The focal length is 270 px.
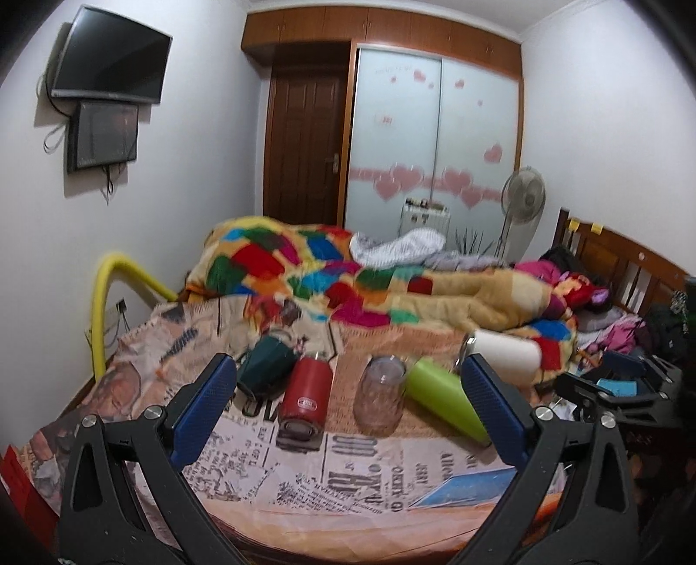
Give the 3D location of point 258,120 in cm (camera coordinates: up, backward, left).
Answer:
(176.8, -244.7, 99.6)

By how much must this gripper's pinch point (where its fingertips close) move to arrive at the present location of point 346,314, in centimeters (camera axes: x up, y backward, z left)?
(-5.7, -58.1, 0.6)

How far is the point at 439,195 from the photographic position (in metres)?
2.115

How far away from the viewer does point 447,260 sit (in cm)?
92.6

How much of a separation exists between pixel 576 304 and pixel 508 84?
208.9cm

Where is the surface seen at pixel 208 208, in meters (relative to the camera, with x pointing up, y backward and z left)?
(0.569, -1.866, 1.116)

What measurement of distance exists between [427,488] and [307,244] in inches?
37.98

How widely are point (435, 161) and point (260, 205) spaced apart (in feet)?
6.402

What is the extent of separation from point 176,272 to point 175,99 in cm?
115.5

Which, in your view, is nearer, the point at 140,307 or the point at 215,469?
the point at 215,469

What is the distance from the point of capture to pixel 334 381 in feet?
1.336

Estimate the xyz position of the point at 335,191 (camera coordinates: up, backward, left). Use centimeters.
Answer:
(95.3, -277.4, 13.8)

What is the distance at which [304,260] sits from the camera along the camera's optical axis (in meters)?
1.021

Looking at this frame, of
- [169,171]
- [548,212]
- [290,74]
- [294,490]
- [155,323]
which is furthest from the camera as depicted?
[290,74]

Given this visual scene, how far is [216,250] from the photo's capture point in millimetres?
854

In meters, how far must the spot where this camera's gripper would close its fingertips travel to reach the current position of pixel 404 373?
0.224

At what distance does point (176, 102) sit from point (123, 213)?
0.793 m

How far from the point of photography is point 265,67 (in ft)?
7.037

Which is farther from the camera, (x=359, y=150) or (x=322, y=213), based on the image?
(x=322, y=213)

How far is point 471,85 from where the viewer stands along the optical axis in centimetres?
166.9

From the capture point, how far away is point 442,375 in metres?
0.347

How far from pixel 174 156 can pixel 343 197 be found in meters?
1.372

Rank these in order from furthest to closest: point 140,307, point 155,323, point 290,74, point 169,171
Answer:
point 290,74 → point 169,171 → point 140,307 → point 155,323

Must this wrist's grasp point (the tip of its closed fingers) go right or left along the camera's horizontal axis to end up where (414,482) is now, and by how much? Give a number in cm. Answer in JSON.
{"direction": "right", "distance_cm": 8.1}

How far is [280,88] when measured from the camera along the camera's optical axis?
2319 mm

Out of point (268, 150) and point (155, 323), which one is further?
point (268, 150)

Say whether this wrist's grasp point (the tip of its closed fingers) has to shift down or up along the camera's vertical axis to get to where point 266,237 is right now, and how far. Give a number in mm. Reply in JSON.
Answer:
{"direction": "up", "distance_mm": 190}
